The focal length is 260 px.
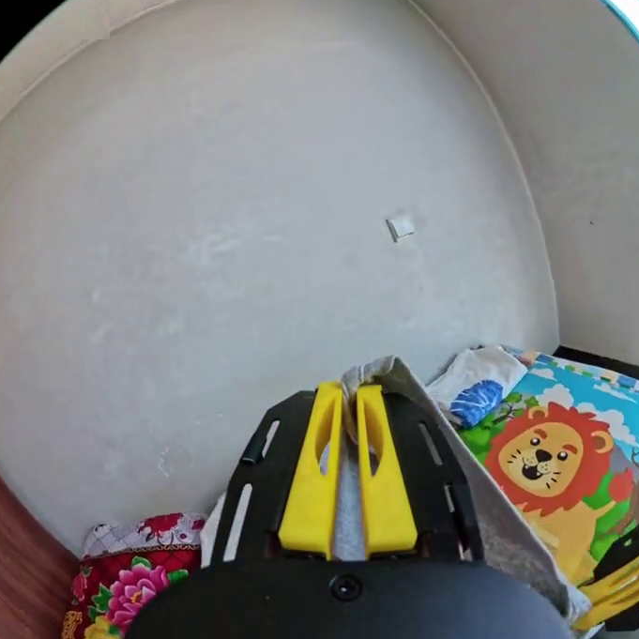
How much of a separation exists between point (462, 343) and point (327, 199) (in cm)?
91.1

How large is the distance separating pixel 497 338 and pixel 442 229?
2.290 ft

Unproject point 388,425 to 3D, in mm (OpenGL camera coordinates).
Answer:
(25, -37, -86)

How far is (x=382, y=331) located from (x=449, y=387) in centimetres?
38.4

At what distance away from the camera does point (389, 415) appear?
0.092m

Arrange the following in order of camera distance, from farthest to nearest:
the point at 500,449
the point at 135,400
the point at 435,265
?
the point at 435,265 → the point at 135,400 → the point at 500,449

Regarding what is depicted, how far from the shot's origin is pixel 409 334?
1093 millimetres

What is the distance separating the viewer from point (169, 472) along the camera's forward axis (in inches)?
31.09

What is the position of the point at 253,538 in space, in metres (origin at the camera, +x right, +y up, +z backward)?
(-0.019, -0.054, -0.051)

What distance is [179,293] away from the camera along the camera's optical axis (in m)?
0.811

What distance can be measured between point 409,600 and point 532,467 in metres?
0.846

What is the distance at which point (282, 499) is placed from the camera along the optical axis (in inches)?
2.45

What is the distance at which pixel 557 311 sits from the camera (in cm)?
143.8

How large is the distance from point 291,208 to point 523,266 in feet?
4.489

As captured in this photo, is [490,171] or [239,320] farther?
[490,171]

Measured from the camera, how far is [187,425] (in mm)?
822

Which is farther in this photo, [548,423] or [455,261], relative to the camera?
[455,261]

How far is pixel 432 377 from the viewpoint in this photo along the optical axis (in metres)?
1.151

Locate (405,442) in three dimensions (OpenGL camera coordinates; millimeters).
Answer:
(29, -40, -78)

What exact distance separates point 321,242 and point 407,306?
0.443 meters

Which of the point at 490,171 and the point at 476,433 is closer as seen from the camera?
the point at 476,433

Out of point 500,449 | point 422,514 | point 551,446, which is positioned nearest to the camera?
point 422,514

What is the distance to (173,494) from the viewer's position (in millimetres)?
786
